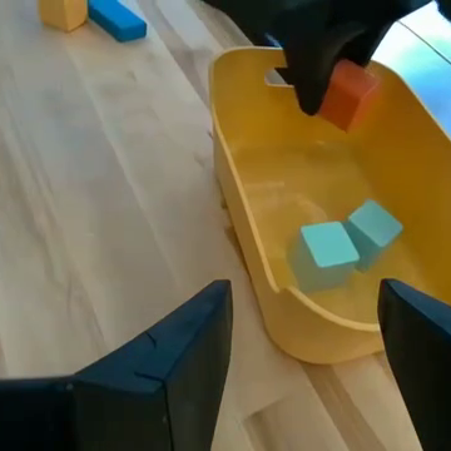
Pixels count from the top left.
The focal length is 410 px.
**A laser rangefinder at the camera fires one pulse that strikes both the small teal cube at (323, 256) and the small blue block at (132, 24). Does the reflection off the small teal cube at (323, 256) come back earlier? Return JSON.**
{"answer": "yes"}

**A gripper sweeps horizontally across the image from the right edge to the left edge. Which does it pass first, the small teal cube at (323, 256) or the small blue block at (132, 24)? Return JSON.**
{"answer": "the small teal cube"}

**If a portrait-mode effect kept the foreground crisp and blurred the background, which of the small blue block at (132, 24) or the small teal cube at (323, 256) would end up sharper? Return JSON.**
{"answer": "the small teal cube"}

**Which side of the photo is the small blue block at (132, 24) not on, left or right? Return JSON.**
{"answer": "right"}

